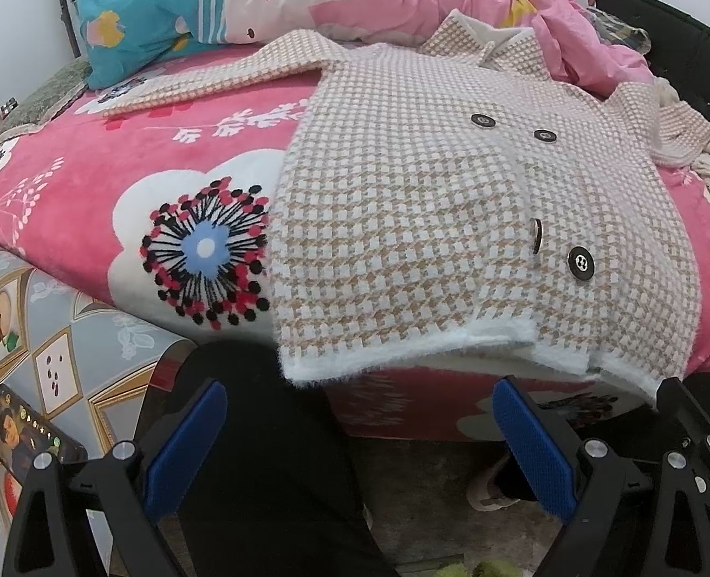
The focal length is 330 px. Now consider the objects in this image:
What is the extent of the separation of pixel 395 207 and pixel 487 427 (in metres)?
0.315

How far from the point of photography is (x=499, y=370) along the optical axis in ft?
0.764

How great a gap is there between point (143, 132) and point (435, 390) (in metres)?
0.467

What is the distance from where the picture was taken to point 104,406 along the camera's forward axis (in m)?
0.180

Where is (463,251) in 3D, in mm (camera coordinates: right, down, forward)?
(74, -25, 217)

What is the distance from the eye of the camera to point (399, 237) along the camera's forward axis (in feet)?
0.730

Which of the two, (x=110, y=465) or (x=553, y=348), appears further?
(x=553, y=348)

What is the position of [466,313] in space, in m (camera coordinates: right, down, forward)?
(0.073, 0.016, 0.211)

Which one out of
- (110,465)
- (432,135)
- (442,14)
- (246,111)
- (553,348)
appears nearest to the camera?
(110,465)

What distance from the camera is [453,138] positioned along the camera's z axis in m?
0.279

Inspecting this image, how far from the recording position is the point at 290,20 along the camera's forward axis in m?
0.465

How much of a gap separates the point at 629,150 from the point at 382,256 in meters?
0.422

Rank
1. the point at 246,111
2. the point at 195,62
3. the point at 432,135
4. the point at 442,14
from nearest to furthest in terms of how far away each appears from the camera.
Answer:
the point at 432,135
the point at 246,111
the point at 442,14
the point at 195,62

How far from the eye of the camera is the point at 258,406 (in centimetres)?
21.0

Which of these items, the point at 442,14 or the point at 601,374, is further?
the point at 442,14

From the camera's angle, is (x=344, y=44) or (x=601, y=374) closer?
(x=601, y=374)

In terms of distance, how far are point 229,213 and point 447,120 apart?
23.9cm

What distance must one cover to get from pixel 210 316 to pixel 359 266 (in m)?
0.130

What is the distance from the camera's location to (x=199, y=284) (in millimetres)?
244

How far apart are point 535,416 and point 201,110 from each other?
463 mm

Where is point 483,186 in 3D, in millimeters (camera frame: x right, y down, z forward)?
(95, -76, 226)

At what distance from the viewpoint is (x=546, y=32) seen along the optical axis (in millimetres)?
420

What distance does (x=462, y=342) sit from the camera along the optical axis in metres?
0.205
